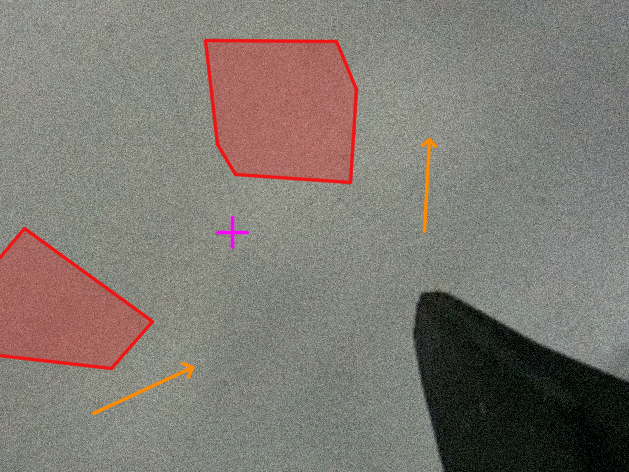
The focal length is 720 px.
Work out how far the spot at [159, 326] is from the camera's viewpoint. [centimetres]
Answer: 34.5 cm.
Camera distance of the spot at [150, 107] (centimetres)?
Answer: 35.3 cm.
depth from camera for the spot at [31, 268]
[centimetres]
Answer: 34.4 cm.
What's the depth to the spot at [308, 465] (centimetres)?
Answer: 34.4 cm.
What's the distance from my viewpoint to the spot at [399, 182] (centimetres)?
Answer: 35.7 cm.
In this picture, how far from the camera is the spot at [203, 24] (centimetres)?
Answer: 35.8 cm.
